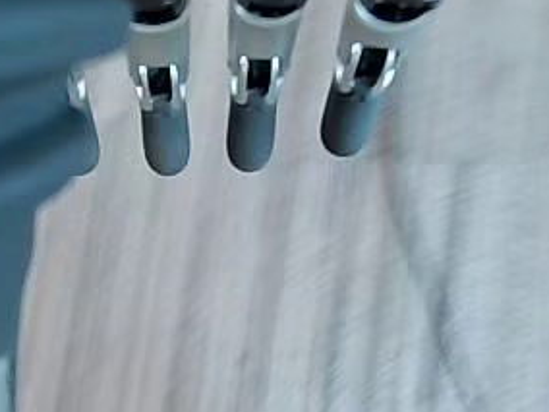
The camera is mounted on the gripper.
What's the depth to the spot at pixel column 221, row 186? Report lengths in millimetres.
675 mm

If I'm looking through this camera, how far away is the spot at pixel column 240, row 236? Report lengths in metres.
0.659 m

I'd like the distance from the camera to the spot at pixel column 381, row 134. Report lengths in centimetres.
67.8 cm

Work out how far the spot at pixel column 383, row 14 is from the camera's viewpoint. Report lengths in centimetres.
15.4 cm

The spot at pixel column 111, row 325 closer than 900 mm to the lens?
Yes

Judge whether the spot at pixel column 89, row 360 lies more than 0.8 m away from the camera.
No

